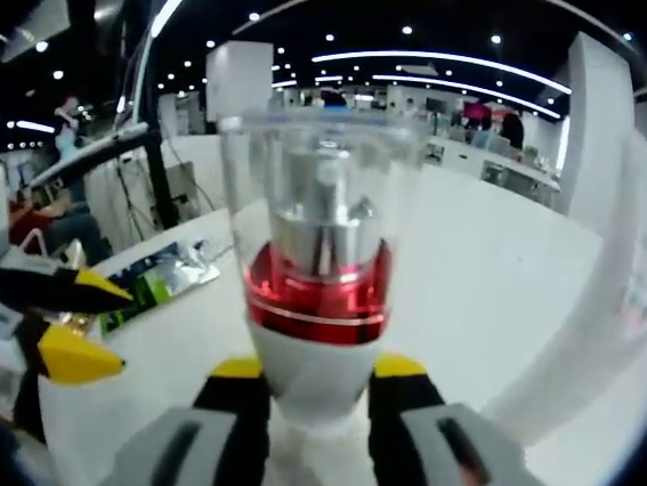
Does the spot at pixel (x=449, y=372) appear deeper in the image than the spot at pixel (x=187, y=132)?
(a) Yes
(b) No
(b)

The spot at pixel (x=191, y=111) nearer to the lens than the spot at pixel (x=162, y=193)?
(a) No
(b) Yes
(a)

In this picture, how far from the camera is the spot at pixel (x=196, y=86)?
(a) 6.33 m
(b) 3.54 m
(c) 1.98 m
(b)

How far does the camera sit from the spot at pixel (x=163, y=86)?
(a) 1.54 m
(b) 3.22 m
(b)

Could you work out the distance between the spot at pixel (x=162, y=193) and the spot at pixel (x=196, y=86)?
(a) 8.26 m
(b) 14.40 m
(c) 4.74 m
(c)

